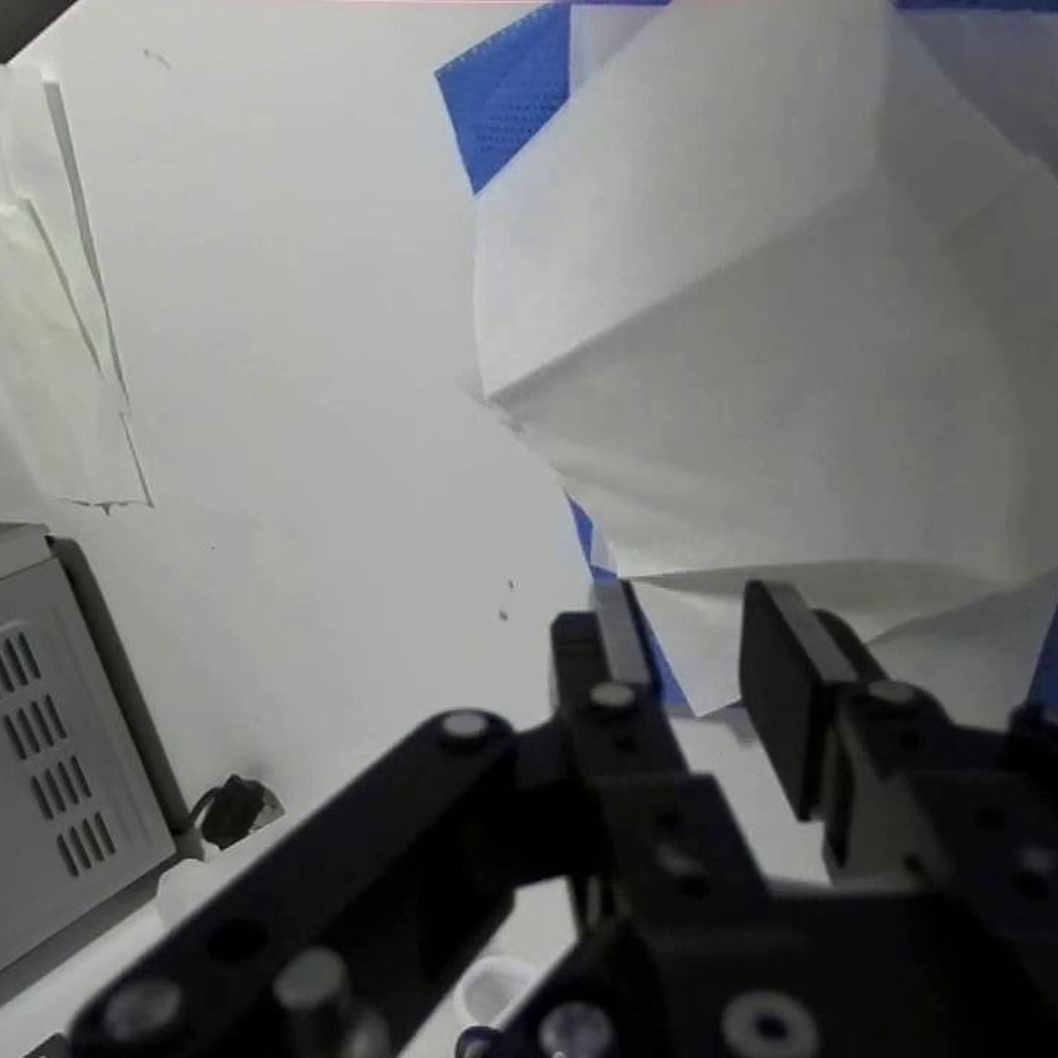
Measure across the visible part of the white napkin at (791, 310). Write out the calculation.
Actual size ≈ 17.6 cm
Edge pixels: (616, 55), (986, 596)
Apparent size = √((986 - 616)² + (596 - 55)²) = 655 px
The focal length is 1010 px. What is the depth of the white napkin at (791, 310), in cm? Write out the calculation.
Depth = focal length × actual size / apparent size = 1010 × 17.6 / 655 = 27.1 cm
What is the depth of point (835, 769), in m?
0.130
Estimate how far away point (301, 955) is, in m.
0.085
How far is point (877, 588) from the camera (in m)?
0.296
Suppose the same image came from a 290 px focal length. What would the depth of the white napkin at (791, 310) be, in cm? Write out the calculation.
Depth = focal length × actual size / apparent size = 290 × 17.6 / 655 = 7.8 cm
